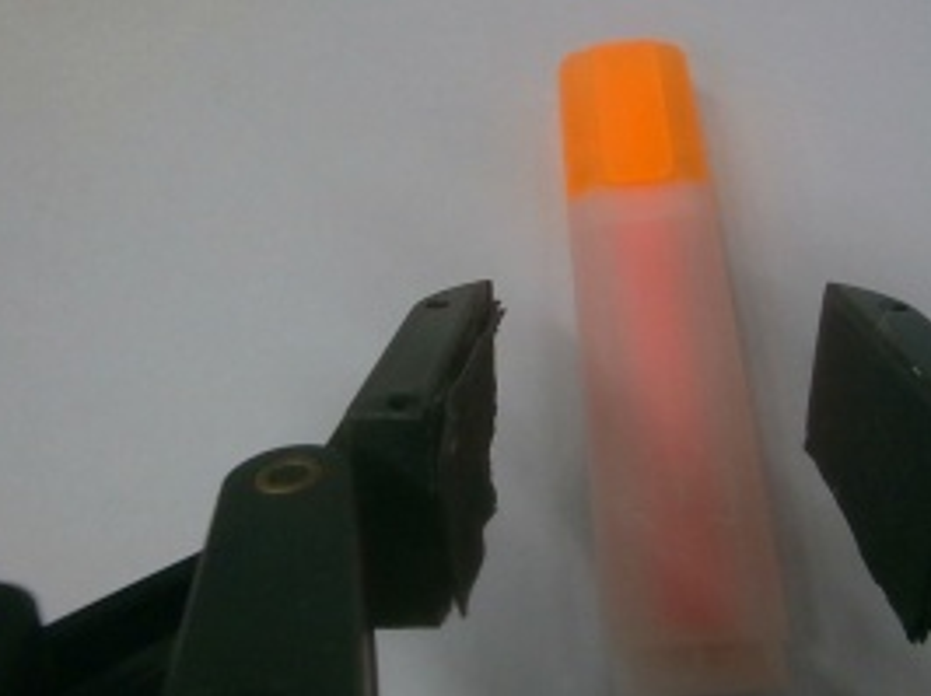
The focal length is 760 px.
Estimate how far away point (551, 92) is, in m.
0.162
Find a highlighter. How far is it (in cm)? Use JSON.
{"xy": [680, 512], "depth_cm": 10.7}
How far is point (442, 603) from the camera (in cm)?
7.2
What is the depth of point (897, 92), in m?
0.155
